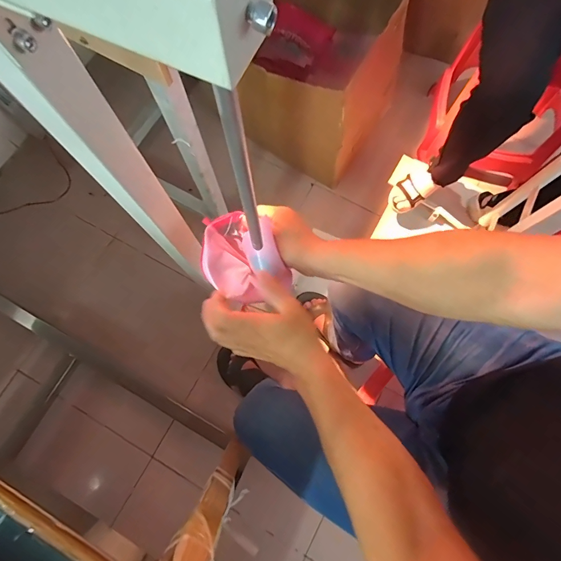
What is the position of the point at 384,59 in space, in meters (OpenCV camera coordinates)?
(0.303, -0.643, 1.028)

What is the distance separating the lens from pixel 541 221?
25.97 inches

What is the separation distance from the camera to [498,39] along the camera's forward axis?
2.365 feet

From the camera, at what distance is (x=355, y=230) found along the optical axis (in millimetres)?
1256

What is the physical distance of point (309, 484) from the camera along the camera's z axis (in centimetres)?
54.3

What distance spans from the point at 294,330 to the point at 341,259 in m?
0.104

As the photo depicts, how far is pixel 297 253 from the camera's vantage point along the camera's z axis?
17.92 inches

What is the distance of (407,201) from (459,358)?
2.122 feet

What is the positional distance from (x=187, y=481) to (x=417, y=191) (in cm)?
106.9

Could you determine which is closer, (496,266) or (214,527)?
(496,266)

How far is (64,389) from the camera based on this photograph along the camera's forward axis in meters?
1.120

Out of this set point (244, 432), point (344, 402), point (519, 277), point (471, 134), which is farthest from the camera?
point (471, 134)

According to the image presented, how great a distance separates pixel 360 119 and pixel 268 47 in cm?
37.9

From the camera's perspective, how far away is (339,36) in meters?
1.198

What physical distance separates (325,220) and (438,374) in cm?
83.2

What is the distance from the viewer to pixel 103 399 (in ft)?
3.656

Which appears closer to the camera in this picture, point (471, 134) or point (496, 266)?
point (496, 266)

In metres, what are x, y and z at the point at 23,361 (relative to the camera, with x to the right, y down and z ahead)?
(-0.850, 0.266, 1.165)

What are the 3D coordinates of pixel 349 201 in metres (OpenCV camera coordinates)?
(0.242, -0.276, 1.232)

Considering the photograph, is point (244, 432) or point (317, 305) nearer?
point (244, 432)

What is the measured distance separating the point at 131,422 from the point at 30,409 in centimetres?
30.1

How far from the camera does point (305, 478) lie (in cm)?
54.7

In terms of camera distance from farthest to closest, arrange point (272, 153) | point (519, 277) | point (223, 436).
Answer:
point (272, 153) > point (223, 436) > point (519, 277)
